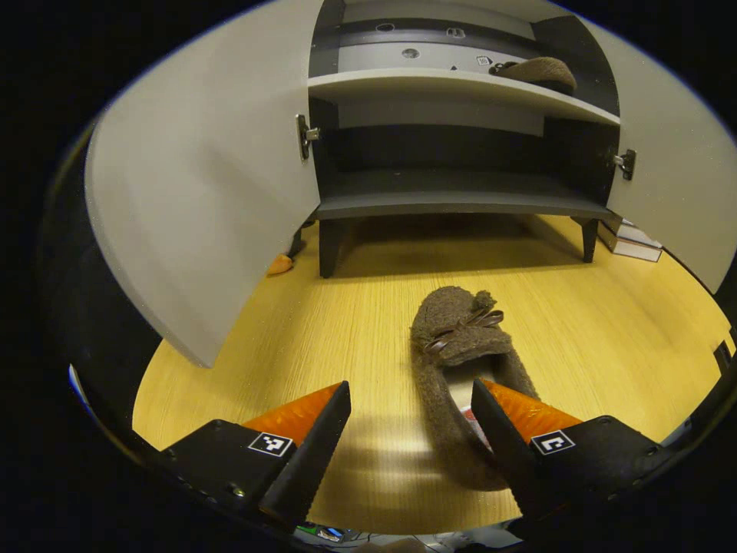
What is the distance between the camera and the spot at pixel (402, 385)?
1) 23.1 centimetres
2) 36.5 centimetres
1
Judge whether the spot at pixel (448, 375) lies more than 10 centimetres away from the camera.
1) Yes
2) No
1
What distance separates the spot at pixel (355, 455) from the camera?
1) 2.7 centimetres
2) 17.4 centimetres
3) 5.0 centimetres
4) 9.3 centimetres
2
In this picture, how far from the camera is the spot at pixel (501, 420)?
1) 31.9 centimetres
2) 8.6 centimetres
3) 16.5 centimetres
2
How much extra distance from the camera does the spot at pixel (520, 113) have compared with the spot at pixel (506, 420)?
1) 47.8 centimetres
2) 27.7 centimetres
2
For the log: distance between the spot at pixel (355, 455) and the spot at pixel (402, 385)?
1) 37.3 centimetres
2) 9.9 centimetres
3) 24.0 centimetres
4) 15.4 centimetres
2
